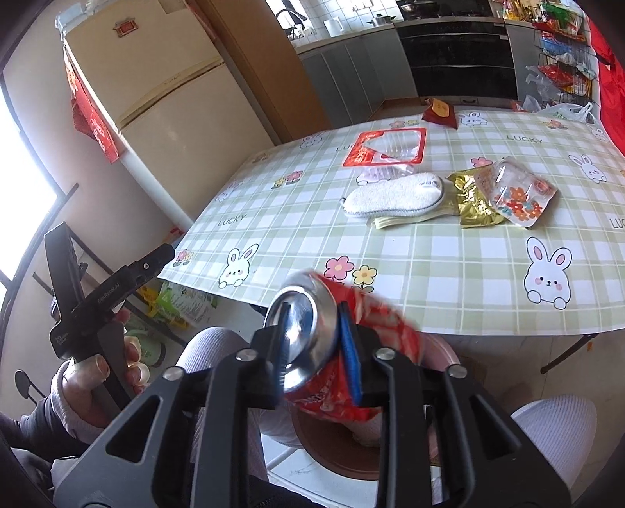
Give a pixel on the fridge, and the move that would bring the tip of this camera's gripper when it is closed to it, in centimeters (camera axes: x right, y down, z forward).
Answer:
(165, 98), offset (-47.7, -52.5, 42.1)

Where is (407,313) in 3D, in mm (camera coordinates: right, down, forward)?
(102, 68, 241)

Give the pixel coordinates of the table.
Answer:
[449, 265]

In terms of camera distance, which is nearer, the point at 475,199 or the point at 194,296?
the point at 475,199

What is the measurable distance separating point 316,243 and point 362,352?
295 mm

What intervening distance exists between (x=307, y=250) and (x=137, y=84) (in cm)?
74.9

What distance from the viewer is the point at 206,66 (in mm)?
613

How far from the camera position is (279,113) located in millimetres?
873

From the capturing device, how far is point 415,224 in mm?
313

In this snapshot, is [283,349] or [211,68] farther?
[211,68]

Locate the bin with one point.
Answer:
(336, 465)

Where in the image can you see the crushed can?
[310, 332]

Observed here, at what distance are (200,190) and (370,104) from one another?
5.107ft

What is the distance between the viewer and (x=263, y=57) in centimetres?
73.0

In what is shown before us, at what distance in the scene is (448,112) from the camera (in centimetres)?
45.6

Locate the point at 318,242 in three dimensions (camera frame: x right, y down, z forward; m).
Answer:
(0.009, -0.012, 0.371)

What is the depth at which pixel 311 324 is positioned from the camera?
0.341ft

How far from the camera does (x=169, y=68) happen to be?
0.515 metres

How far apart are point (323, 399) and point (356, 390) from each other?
0.149 feet

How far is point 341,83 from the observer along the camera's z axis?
1.297 meters

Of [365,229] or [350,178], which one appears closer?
[365,229]
